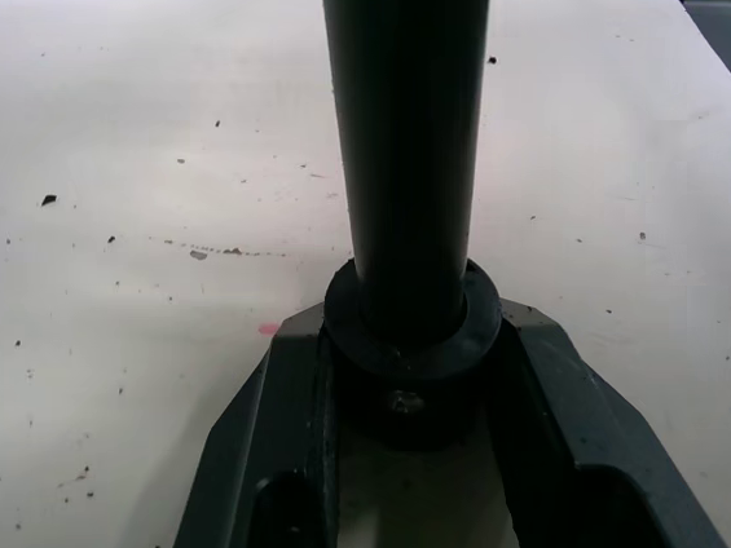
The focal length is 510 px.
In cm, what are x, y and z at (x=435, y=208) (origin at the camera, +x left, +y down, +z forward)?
(-0.8, -0.8, 6.1)

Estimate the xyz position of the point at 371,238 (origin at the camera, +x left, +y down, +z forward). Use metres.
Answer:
(-0.001, -0.005, 0.066)

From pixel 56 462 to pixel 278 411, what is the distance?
5.3 centimetres

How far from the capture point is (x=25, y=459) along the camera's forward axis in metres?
0.090

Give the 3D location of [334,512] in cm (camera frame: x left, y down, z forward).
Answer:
(0.4, 3.3, 7.0)

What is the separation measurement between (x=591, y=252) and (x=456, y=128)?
7.9 centimetres

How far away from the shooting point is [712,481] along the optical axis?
0.280ft

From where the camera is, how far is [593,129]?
15.6 cm

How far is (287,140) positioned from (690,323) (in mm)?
114

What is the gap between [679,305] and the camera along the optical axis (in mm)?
110

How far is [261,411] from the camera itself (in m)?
0.065

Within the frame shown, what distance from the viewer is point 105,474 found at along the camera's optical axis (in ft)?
0.287

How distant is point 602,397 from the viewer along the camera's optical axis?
0.216ft

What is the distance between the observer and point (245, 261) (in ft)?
0.393

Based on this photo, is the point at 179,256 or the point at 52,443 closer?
the point at 52,443

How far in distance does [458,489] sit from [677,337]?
57 millimetres

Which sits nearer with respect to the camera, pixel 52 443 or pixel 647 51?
pixel 52 443

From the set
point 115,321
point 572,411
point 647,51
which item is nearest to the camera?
point 572,411

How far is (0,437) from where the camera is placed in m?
0.092

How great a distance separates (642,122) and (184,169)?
140 millimetres

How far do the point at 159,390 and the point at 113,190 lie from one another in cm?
6.7

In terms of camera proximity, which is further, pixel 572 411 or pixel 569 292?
pixel 569 292

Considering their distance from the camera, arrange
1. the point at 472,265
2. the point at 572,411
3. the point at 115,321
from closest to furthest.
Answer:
the point at 572,411 → the point at 472,265 → the point at 115,321
